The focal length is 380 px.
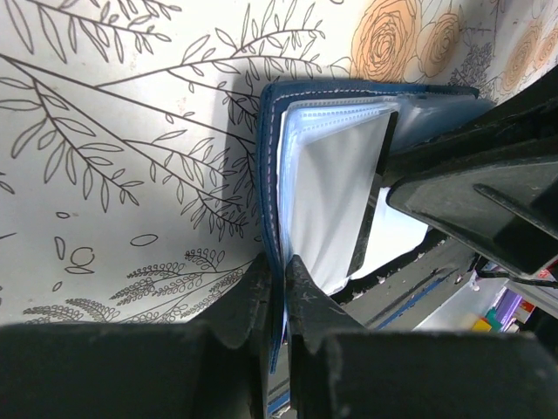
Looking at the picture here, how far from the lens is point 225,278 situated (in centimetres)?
14.1

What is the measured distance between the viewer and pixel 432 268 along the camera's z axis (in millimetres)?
326

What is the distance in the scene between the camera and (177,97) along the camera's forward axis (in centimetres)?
9.3

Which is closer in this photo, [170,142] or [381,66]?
[170,142]

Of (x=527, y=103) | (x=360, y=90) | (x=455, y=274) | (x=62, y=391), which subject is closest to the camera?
(x=62, y=391)

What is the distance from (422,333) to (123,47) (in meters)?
0.079

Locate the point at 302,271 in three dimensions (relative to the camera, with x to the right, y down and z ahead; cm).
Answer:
(0.8, 2.0, 11.7)

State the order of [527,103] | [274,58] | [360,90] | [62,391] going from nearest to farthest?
1. [62,391]
2. [274,58]
3. [360,90]
4. [527,103]

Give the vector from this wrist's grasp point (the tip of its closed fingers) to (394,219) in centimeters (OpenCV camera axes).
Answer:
(6.0, -1.5, 4.2)

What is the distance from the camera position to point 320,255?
0.157 metres

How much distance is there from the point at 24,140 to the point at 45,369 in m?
0.060

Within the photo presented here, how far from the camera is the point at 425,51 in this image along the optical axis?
154 millimetres

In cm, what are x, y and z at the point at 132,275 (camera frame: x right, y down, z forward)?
(-4.3, 1.9, 11.1)

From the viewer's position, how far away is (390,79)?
0.147m

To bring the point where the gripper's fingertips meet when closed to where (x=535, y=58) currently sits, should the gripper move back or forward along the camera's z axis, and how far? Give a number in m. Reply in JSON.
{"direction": "forward", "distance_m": 0.094}

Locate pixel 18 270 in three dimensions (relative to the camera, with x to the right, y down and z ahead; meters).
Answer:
(-0.061, 0.014, 0.087)

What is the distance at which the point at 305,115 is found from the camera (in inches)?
4.42

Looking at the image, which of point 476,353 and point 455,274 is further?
point 455,274

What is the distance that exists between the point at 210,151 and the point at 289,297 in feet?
0.151

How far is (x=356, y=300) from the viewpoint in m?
0.242

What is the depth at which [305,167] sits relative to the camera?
12.5 centimetres

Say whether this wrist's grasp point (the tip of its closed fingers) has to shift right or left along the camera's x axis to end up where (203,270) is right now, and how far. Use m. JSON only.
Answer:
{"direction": "left", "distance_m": 0.026}

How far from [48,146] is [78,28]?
0.025 metres

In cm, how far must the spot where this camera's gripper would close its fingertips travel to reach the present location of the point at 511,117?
11.6

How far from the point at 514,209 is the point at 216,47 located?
13.2cm

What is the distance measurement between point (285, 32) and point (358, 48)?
0.113 feet

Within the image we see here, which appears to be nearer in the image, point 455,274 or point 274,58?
point 274,58
